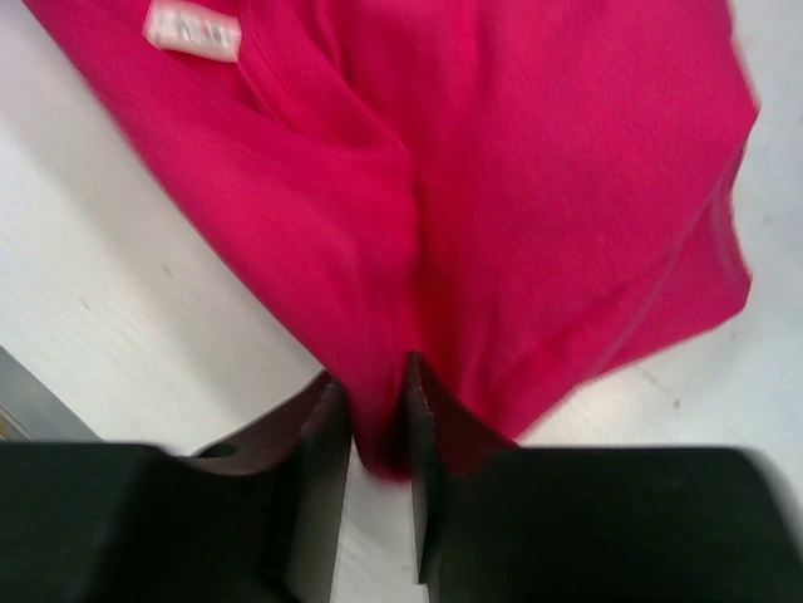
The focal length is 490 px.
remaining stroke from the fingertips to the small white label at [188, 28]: 119 mm.
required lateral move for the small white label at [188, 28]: Left.
